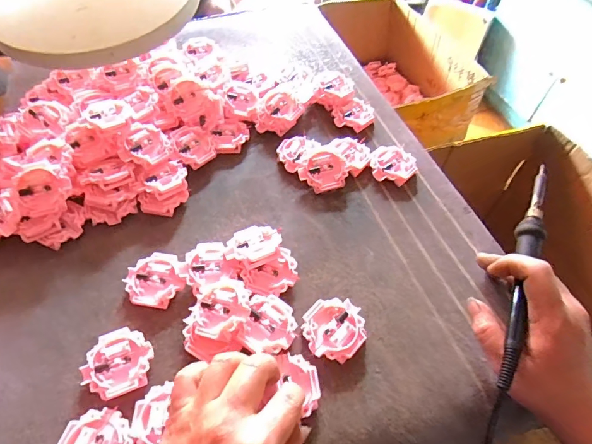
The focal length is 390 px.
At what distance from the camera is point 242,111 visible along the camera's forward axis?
19.56 inches

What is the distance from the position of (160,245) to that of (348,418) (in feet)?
0.801

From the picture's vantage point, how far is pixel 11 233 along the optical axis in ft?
1.258

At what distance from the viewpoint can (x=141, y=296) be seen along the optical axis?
359 millimetres

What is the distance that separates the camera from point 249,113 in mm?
500

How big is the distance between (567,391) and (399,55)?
103.1cm

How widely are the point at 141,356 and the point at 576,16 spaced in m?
1.445

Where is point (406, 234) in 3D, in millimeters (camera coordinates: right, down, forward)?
(116, 14, 413)

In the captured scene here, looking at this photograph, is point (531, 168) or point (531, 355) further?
point (531, 168)

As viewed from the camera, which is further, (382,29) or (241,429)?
(382,29)

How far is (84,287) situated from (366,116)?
0.379 meters

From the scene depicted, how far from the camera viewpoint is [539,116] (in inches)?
53.63

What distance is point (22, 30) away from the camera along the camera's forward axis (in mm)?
208

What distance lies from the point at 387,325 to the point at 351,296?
0.042m

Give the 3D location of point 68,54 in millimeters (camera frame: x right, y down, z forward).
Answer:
(-118, -87, 203)

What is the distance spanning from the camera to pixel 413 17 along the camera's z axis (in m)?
1.018

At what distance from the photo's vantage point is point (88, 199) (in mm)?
409

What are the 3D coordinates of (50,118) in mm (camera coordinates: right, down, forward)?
(-279, -118, 444)

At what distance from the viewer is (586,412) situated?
28.1 centimetres

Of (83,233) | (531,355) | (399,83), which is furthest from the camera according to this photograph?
(399,83)

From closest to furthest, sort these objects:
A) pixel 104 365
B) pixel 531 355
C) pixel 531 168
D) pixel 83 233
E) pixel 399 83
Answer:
1. pixel 531 355
2. pixel 104 365
3. pixel 83 233
4. pixel 531 168
5. pixel 399 83

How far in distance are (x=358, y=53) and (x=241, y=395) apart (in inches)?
48.13

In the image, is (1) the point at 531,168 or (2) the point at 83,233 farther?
(1) the point at 531,168
